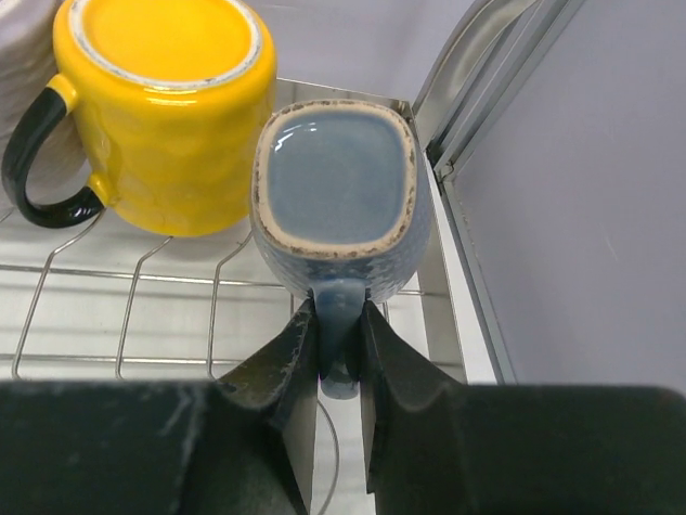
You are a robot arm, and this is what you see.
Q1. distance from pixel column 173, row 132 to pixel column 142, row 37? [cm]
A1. 3.7 centimetres

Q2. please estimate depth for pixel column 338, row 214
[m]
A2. 0.104 metres

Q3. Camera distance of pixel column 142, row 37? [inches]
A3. 6.1 inches

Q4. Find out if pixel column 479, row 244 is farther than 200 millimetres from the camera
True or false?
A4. True

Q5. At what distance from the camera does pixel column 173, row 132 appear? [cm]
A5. 15.6 centimetres

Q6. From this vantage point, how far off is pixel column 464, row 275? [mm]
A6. 299 millimetres

